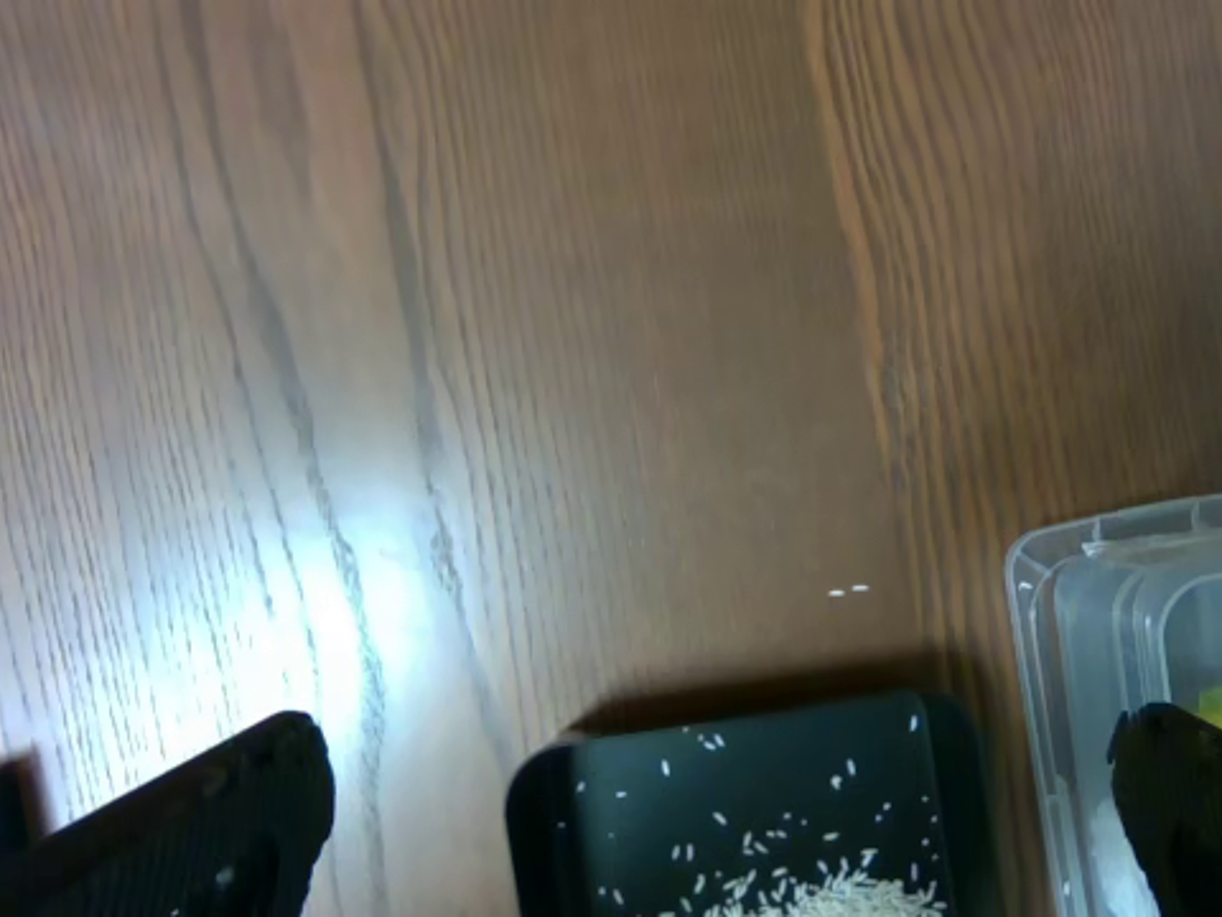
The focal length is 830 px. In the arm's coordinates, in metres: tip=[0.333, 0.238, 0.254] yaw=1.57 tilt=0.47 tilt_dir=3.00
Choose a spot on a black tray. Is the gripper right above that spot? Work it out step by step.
Black tray: pixel (757, 765)
Going straight down, the gripper lands at: (667, 544)
Offset right in the picture ~ 0.041 m
Offset up in the picture ~ -0.096 m
Picture right, in the arm's axes = (cos(yaw), sin(yaw)) = (cos(1.57), sin(1.57)) = (0.001, 1.000)
Picture up, in the arm's axes = (-sin(yaw), cos(yaw)) = (-1.000, 0.001)
Move = offset right * picture right + offset up * picture up = 0.041 * (0.001, 1.000) + (-0.096) * (-1.000, 0.001) = (0.096, 0.041) m
New position = tip + move = (0.333, 0.238) + (0.096, 0.041) = (0.429, 0.279) m
Distance to move = sqrt(0.096**2 + 0.041**2) = 0.104 m
Lined up (within 0.02 m)? 0.104 >= 0.02, so no
